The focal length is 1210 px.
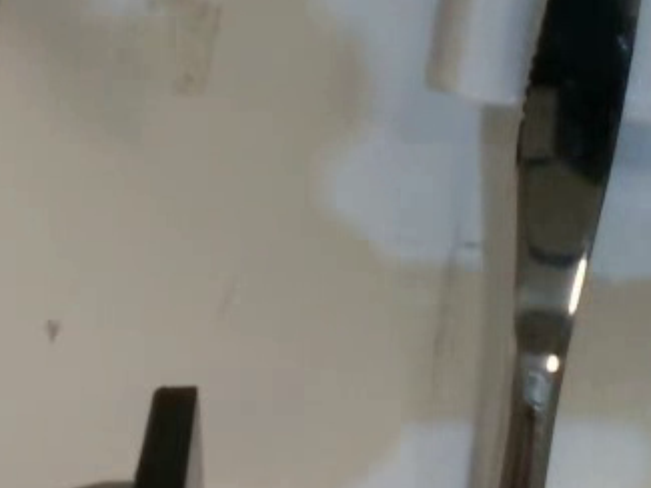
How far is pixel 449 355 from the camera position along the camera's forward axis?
0.26 metres

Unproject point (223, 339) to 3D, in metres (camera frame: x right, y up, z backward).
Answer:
(-0.022, -0.021, -0.266)

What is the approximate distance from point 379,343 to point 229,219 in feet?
0.14

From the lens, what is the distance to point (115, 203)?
10.20 inches

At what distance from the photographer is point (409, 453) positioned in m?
0.27

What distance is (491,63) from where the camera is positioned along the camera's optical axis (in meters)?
0.23

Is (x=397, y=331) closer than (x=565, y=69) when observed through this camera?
No

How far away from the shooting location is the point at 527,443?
25.7 cm

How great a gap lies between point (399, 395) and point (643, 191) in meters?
0.07

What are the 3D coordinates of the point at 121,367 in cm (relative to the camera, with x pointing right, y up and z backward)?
(-4.6, -2.8, -27.0)

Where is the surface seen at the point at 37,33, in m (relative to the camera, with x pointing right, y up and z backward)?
(-0.060, 0.044, -0.250)

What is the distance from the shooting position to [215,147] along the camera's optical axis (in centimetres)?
25.4

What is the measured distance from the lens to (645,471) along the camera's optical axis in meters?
0.27

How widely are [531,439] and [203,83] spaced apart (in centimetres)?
10.1

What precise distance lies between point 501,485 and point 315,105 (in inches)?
3.53

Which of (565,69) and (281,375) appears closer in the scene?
(565,69)

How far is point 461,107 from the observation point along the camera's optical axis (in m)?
0.25

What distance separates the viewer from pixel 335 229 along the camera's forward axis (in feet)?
0.84
